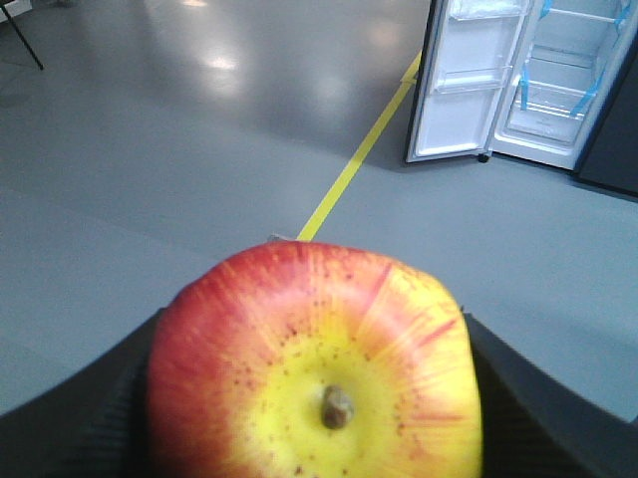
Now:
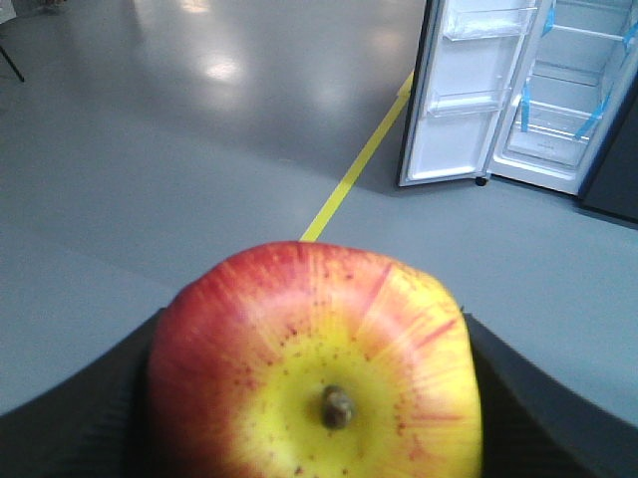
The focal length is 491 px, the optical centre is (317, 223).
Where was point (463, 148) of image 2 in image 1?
[466, 125]
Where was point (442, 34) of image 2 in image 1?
[448, 15]
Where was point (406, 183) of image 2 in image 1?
[413, 159]
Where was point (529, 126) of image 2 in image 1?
[528, 105]
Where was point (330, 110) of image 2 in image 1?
[337, 94]
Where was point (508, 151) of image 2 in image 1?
[509, 130]
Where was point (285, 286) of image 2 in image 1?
moved
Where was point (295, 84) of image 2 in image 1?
[302, 71]
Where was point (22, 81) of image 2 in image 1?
[41, 69]
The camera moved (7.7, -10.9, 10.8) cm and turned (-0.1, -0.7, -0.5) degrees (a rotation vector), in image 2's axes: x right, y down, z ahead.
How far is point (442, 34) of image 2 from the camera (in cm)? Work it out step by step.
In image 1: (448, 15)
Lens distortion: small
Corrected for the turn = (448, 15) rotated by (0.1, 0.7, 0.5) degrees = (456, 14)
Disparity in y = 14 - 34 = -20 px
Pixels from centre = 14 - 223 = -209 px
Depth = (focal length × move down - pixels from centre × move ahead) / disparity = (491 × (-10.9) - (-209) × 10.8) / (-20) = (-5351.9 - (-2257.2)) / (-20) = -3094.7 / (-20) = 154.7 cm
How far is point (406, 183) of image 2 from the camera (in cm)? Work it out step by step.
In image 1: (413, 159)
Lens distortion: small
Corrected for the turn = (413, 159) rotated by (0.1, 0.7, 0.5) degrees = (420, 159)
Disparity in y = 159 - 183 = -24 px
Pixels from centre = 159 - 223 = -64 px
Depth = (focal length × move down - pixels from centre × move ahead) / disparity = (491 × (-10.9) - (-64) × 10.8) / (-24) = (-5351.9 - (-691.2)) / (-24) = -4660.7 / (-24) = 194.2 cm
